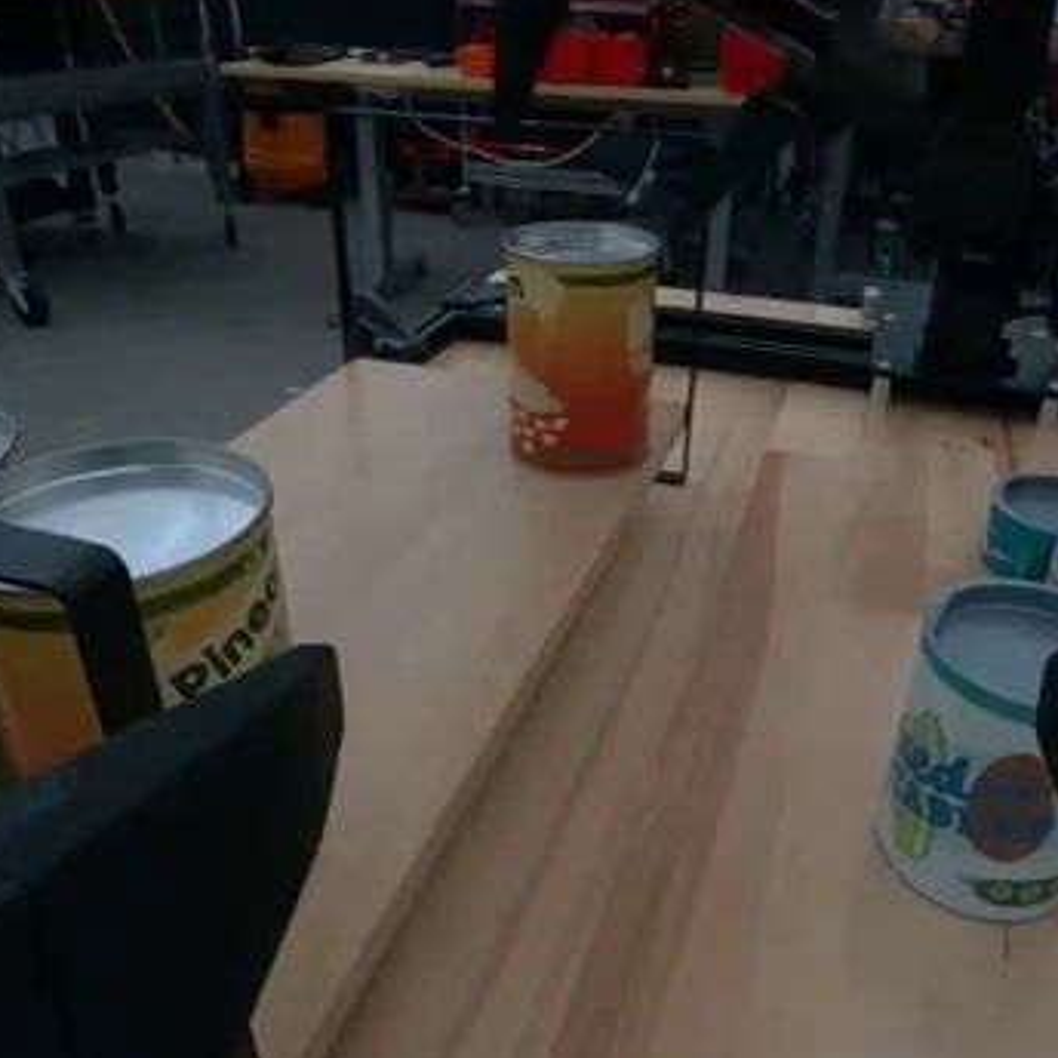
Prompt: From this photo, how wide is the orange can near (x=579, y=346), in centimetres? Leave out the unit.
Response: 6.1

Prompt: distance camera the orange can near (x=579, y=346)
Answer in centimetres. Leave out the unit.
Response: 43.3

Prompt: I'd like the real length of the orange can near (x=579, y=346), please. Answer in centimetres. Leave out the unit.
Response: 11.0

